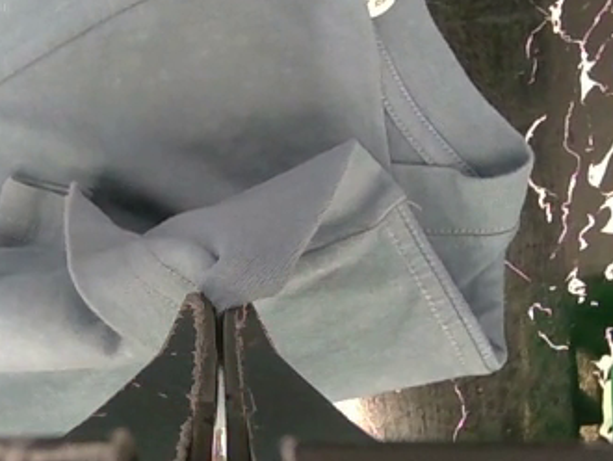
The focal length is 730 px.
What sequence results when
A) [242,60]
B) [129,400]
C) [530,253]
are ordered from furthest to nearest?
[530,253] > [242,60] > [129,400]

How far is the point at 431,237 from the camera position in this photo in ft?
0.904

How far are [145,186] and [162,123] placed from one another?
2.5 cm

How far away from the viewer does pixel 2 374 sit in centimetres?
26.0

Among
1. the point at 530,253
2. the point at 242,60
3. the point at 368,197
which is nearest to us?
the point at 368,197

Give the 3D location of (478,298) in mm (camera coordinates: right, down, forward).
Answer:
(63, 25, 280)

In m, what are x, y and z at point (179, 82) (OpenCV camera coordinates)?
(-0.048, -0.056, 0.270)

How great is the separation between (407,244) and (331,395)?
0.215 feet

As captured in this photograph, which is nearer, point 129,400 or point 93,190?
point 129,400

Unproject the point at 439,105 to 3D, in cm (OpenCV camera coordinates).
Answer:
(4.8, -4.6, 27.3)

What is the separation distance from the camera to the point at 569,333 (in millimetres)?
299

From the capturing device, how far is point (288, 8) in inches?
10.53

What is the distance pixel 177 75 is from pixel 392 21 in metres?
0.082

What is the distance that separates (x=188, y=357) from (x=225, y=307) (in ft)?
0.107

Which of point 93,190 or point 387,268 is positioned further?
point 93,190

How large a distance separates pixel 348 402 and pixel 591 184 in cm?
12.6

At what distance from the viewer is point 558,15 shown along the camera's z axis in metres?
0.275

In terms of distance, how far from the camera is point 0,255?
255 millimetres

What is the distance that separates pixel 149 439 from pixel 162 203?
201mm

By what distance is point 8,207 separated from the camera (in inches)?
10.59

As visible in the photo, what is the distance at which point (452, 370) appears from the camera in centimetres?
26.7

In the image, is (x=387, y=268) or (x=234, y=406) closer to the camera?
(x=234, y=406)

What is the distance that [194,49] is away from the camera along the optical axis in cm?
26.8
